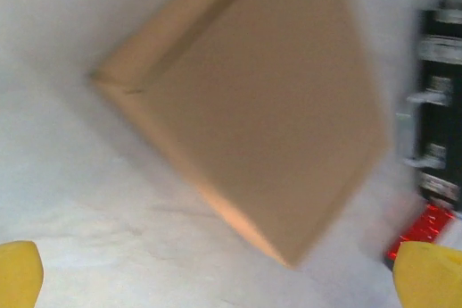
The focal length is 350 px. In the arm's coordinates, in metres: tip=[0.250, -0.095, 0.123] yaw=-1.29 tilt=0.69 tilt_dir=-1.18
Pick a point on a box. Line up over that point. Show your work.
Box: pixel (265, 101)
Going straight down, the gripper lands at: (71, 132)
Offset right in the image: about 0.090 m
Offset up in the image: about 0.009 m
Image right, in the arm's axes = (cos(yaw), sin(yaw)) = (cos(-1.29), sin(-1.29)) = (0.277, -0.961)
Image up, in the arm's axes = (-sin(yaw), cos(yaw)) = (0.961, 0.277)
Move = offset right * image right + offset up * image up = 0.090 * (0.277, -0.961) + 0.009 * (0.961, 0.277) = (0.034, -0.084) m
New position = tip + move = (0.250, -0.095) + (0.034, -0.084) = (0.284, -0.179) m
Distance to move = sqrt(0.034^2 + (-0.084)^2) = 0.091 m
Already lined up (within 0.02 m)? 0.091 >= 0.02, so no
